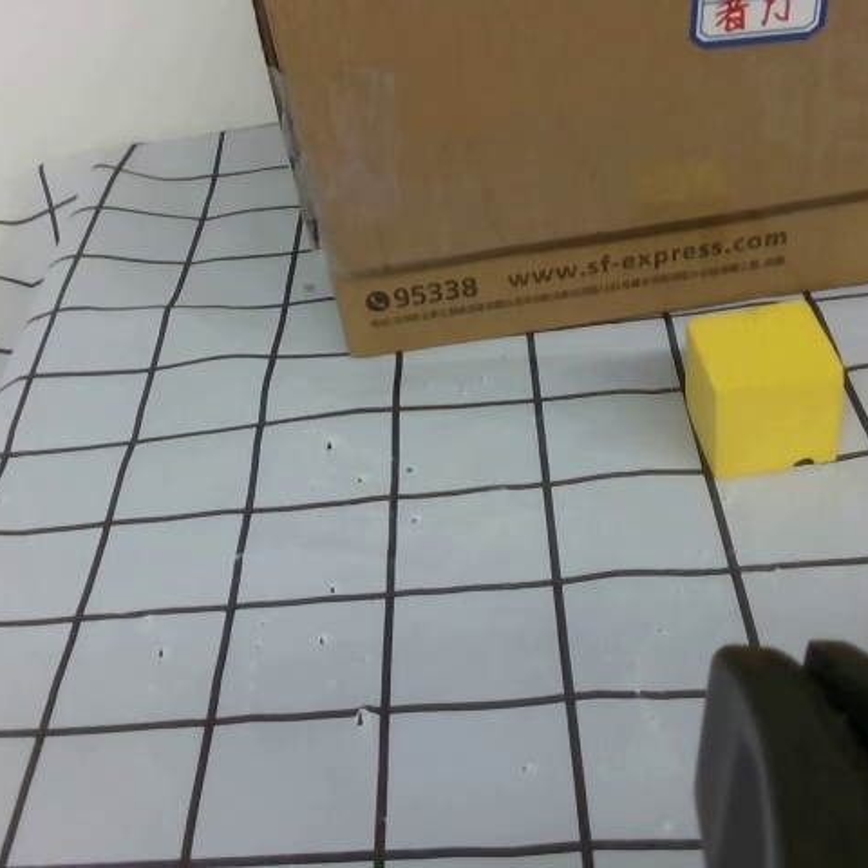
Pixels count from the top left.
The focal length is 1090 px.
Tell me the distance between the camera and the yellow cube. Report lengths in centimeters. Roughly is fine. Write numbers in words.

Thirty centimetres

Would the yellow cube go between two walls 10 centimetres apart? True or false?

True

